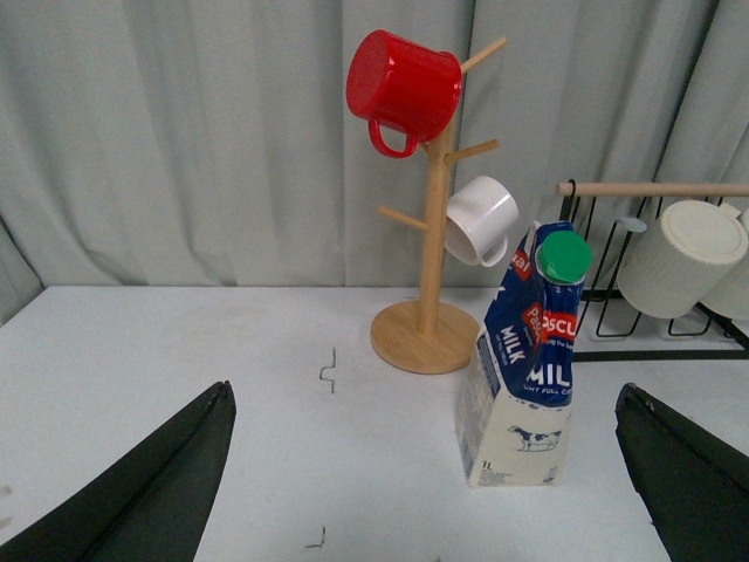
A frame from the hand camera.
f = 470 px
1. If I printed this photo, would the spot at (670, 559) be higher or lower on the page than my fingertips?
lower
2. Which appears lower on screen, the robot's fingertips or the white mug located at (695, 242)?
the robot's fingertips
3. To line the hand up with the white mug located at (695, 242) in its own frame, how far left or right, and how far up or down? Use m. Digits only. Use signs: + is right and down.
[+0.272, +0.098]
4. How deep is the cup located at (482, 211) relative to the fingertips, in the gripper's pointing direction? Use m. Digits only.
0.347
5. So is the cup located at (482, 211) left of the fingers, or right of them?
right
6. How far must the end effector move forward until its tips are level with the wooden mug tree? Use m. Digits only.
0.337
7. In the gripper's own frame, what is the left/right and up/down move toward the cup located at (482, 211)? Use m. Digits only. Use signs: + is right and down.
[+0.095, +0.090]
